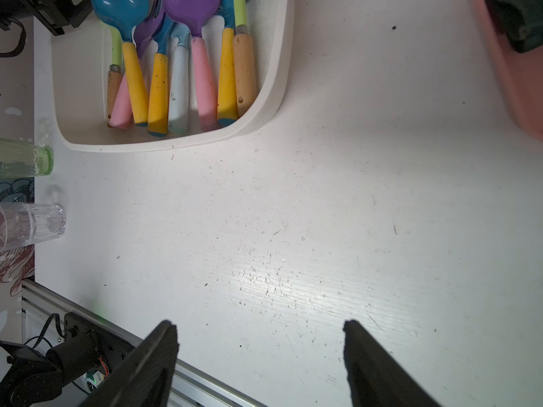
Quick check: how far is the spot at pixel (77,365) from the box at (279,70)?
51.4 cm

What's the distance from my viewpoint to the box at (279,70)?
18.9 cm

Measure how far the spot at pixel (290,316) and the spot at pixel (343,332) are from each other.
5.8 cm

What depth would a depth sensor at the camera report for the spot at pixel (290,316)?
27.0 cm

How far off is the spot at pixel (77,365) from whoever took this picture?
36.1 cm

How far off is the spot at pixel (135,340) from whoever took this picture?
37.4 cm

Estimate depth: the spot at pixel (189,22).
27.5 cm

